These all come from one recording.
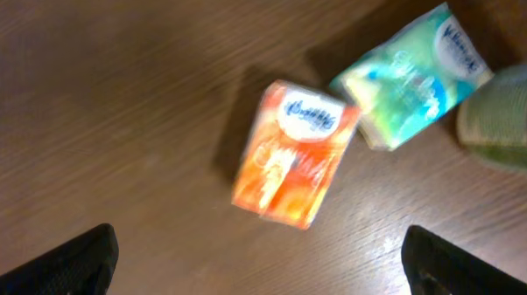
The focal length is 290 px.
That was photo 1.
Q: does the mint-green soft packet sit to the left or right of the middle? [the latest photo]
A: right
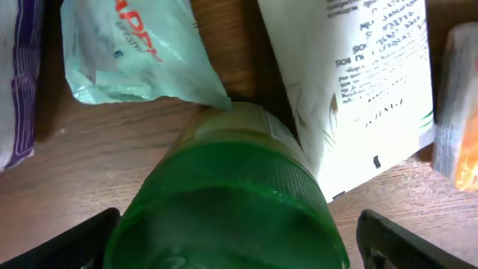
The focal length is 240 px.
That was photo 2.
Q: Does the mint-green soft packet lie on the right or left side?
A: left
